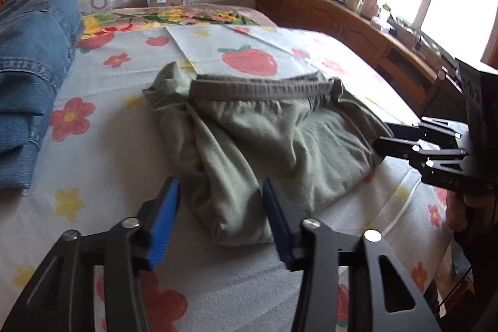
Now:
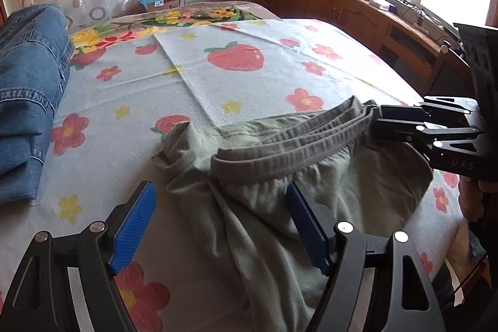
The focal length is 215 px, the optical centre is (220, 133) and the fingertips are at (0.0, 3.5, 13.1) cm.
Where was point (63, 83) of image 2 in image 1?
[67, 64]
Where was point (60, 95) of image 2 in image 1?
[63, 76]
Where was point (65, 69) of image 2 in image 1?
[72, 48]
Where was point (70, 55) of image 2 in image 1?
[80, 34]
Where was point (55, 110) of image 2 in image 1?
[56, 92]
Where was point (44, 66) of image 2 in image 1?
[54, 40]
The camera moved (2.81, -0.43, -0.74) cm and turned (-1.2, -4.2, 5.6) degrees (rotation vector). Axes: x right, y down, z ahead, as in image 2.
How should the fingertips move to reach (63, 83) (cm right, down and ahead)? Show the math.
Match in image 1: (67, 64)
Lens distortion: too large to triangulate
Estimated depth ≈ 20.5 cm
Right of the camera ≈ -19.2 cm
Down from the camera ≈ -6.0 cm
Offset = (right, down, depth) − fingertips = (-19.2, -6.0, 20.5) − (0.0, 3.5, 13.1) = (-19.2, -9.5, 7.4) cm
Would closing now pinch that exact spot? no
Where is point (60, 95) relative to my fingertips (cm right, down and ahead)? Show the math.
Match in image 1: (63, 76)
Lens distortion: too large to triangulate
Estimated depth ≈ 20.0 cm
Right of the camera ≈ -19.1 cm
Down from the camera ≈ -4.5 cm
Offset = (right, down, depth) − fingertips = (-19.1, -4.5, 20.0) − (0.0, 3.5, 13.1) = (-19.1, -8.0, 6.9) cm
Would closing now pinch that exact spot? no
